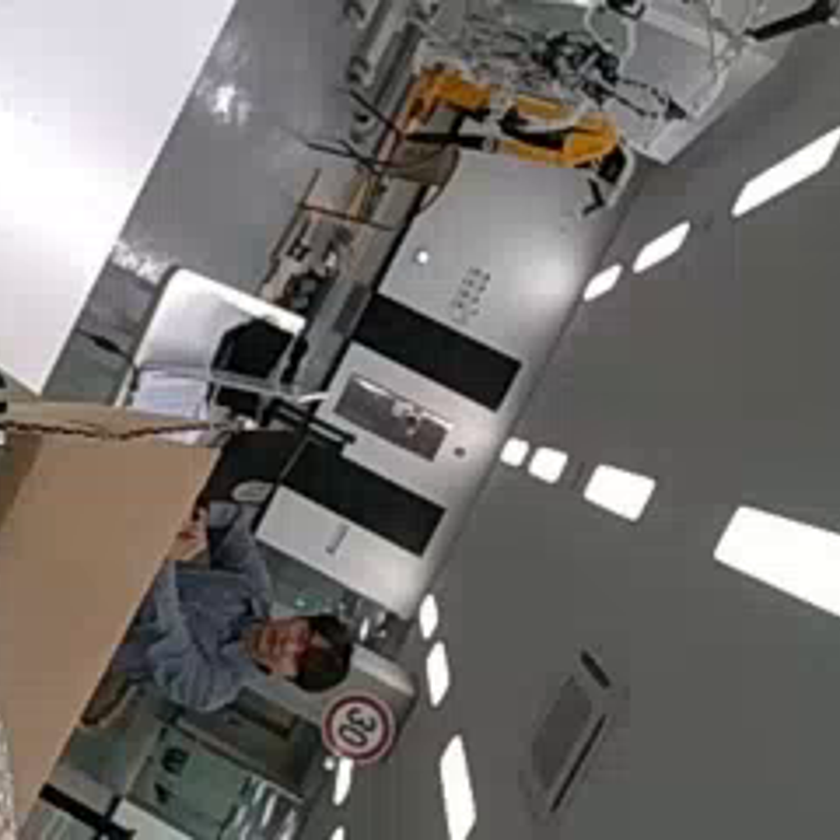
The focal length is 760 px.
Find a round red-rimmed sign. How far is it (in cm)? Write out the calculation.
Location: (355, 719)
Opposite edges: (323, 728), (393, 728)
Size in pixels = 393 - 323 = 70 px
Physical size: about 44.4 cm
Depth = focal length * physical size / size in pixels = 760 * 44.4 / 70 = 482.1 cm
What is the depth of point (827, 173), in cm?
447.5
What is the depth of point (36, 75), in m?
0.40
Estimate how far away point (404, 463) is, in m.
10.61
